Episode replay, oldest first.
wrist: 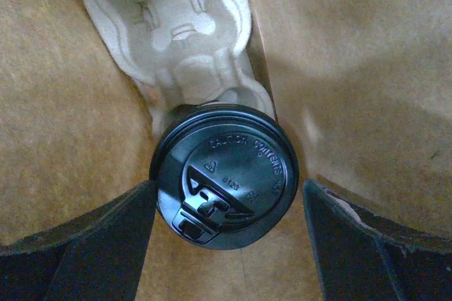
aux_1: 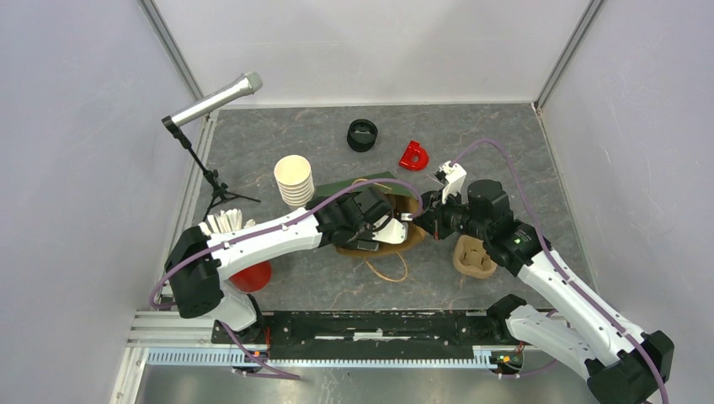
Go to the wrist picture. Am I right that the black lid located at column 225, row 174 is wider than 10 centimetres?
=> no
